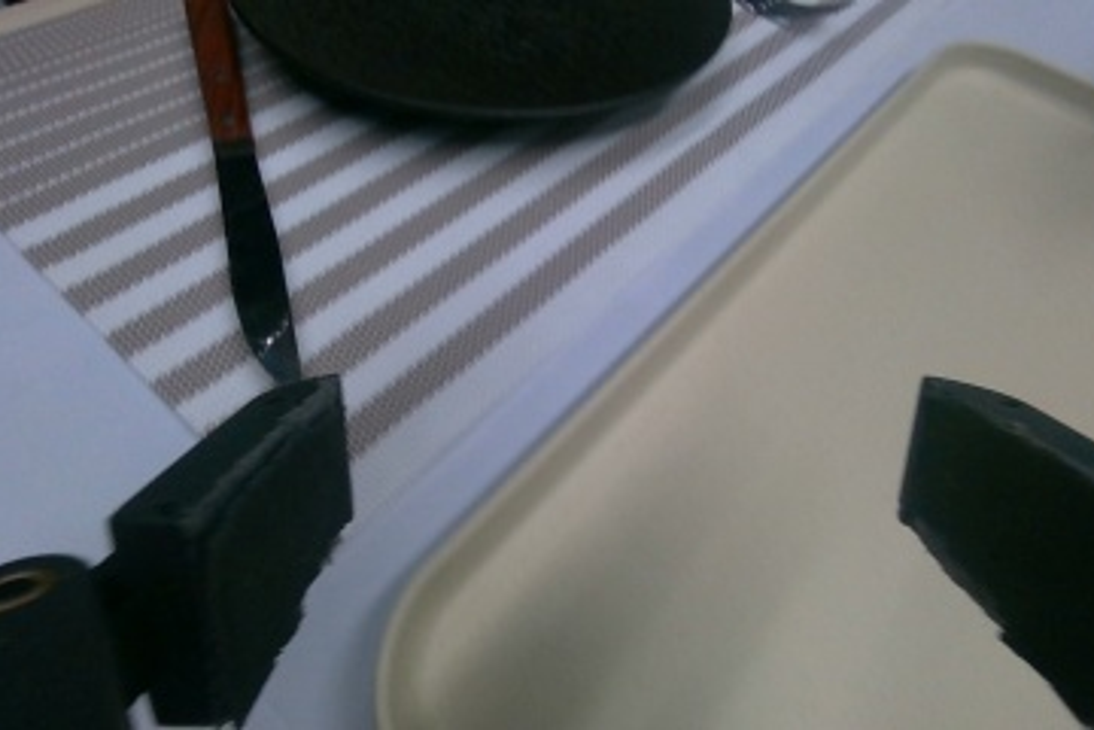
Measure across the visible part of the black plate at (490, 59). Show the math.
True span ≈ 15.6 cm
Edge pixels: (284, 59), (706, 59)
Apparent span = 706 − 284 = 422 px
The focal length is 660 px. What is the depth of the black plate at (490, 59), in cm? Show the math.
Distance from the camera = focal length × true span ÷ apparent span = 660 × 15.6 ÷ 422 = 24.4 cm
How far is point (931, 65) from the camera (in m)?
0.296
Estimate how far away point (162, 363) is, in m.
0.179
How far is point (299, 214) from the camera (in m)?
0.216
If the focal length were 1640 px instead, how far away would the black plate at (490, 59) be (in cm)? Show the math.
Distance from the camera = focal length × true span ÷ apparent span = 1640 × 15.6 ÷ 422 = 60.6 cm
